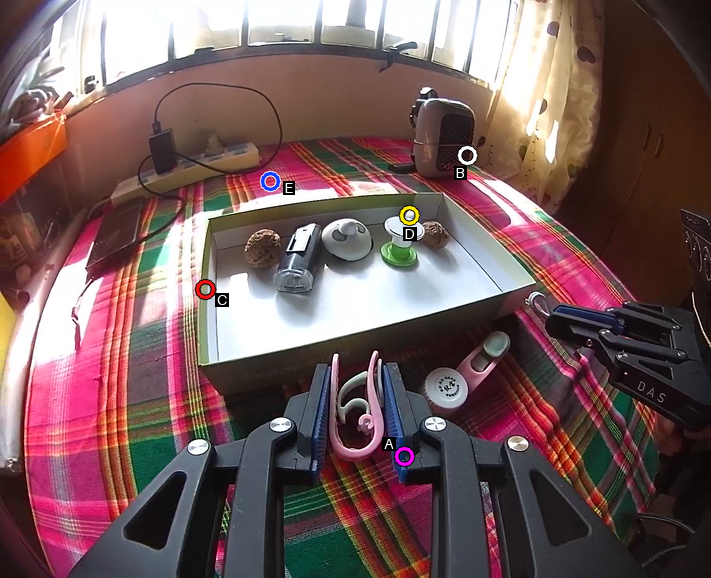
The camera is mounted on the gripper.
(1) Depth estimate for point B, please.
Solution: ~387mm
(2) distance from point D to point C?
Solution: ~193mm
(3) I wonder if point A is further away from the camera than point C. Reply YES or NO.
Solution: NO
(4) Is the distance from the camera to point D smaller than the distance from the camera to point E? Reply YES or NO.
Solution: YES
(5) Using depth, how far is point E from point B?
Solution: ~321mm
